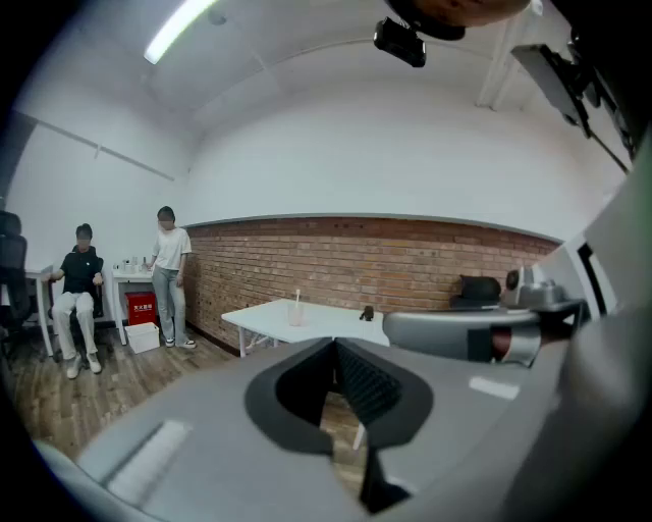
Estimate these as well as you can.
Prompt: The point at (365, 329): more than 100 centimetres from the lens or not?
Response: no

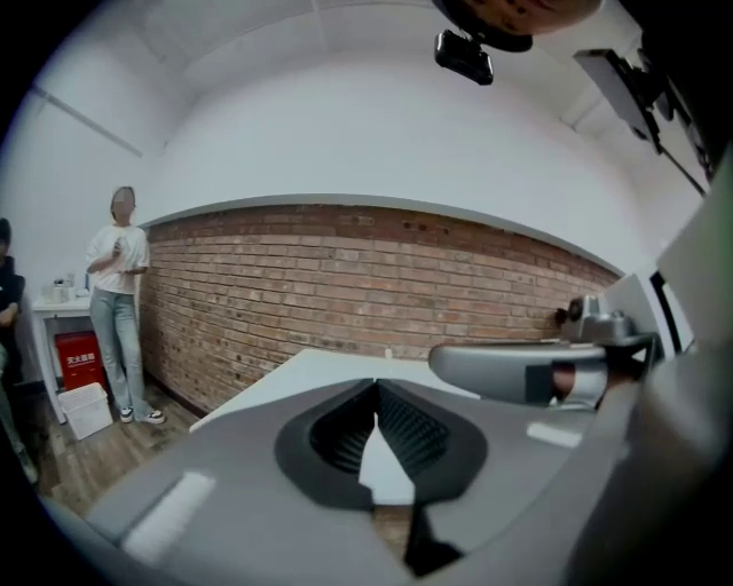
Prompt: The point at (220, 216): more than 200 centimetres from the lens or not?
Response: no

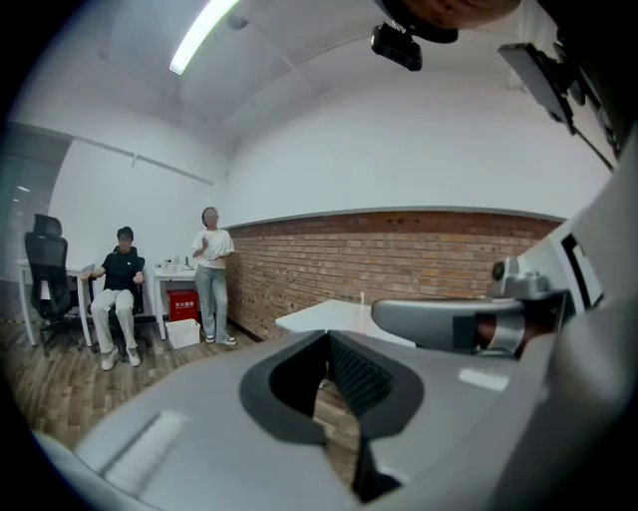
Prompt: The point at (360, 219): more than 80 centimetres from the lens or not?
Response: yes

